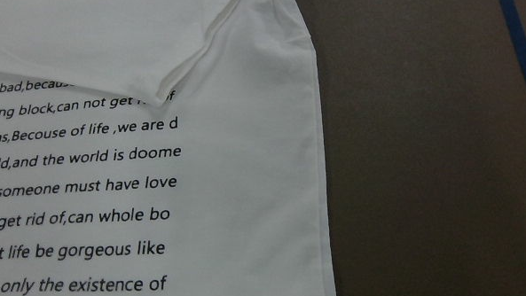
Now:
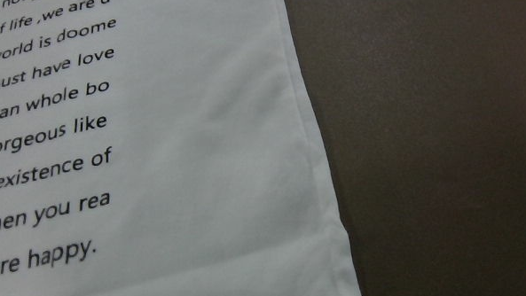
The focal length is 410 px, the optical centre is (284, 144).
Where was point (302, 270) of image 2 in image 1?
out of view
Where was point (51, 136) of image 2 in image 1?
[118, 252]
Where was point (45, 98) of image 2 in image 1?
[115, 213]
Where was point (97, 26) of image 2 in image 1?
[164, 151]
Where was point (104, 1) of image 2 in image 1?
[172, 126]
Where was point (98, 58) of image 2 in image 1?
[163, 184]
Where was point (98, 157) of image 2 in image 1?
[155, 282]
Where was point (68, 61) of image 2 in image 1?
[137, 182]
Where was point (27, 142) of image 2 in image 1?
[98, 252]
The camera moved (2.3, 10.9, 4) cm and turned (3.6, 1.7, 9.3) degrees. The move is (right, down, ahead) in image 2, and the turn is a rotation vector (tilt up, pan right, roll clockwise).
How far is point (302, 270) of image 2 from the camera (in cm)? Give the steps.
Match in image 1: out of view, so can't triangulate
Depth: about 16.7 cm
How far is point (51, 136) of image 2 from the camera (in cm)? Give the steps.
Match in image 1: (118, 252)
Lens distortion: small
Without the rotation = (118, 252) rotated by (-3.6, -1.7, -9.3) degrees = (123, 309)
Parallax in y = 309 - 136 = 173 px
Pixels from centre = 309 - 144 = 165 px
Depth = (focal length * move down - pixels from centre * move ahead) / parallax = (410 * 10.9 - 165 * 4) / 173 = (4469 - 660) / 173 = 3809 / 173 = 22.0 cm
